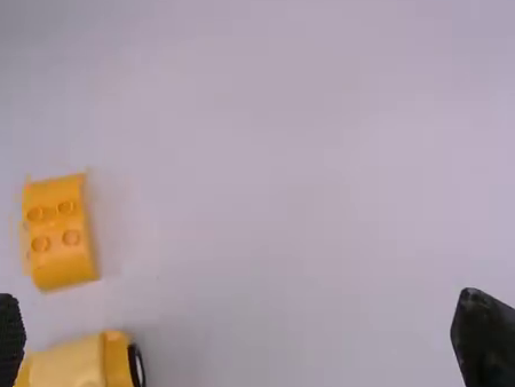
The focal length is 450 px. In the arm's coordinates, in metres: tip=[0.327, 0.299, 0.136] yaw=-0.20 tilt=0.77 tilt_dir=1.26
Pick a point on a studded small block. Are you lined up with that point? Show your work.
Studded small block: at (62, 229)
Where the gripper would land, going straight down: (206, 303)
Gap right in the picture ≈ -0.078 m
Gap up in the picture ≈ 0.038 m
Picture right, in the arm's axes = (cos(yaw), sin(yaw)) = (cos(-0.20), sin(-0.20)) = (0.980, -0.199)
Picture up, in the arm's axes = (-sin(yaw), cos(yaw)) = (0.199, 0.980)
Move = gap right · picture right + gap up · picture up = -0.078 · (0.980, -0.199) + 0.038 · (0.199, 0.980) = (-0.069, 0.053) m
New position = tip + move = (0.327, 0.299) + (-0.069, 0.053) = (0.258, 0.352) m
Length of the move = √((-0.069)² + 0.053²) = 0.087 m
Lined up (within 0.02 m)? 0.087 ≥ 0.02, so no
